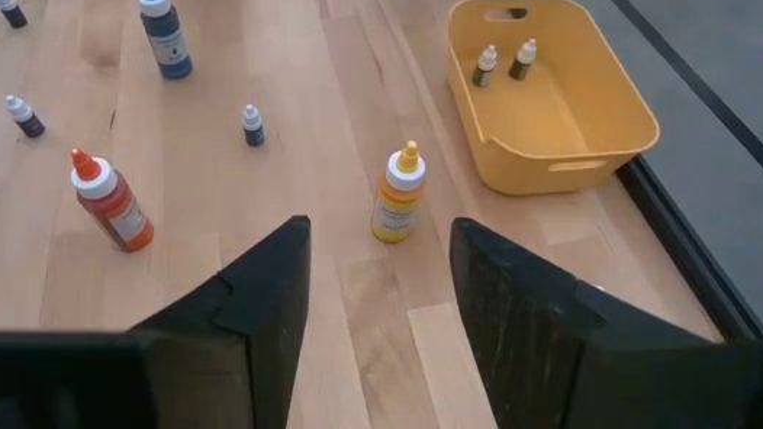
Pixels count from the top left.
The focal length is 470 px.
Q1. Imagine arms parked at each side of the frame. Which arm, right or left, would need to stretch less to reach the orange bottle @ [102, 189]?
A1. left

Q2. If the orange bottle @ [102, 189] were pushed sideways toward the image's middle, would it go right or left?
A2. right

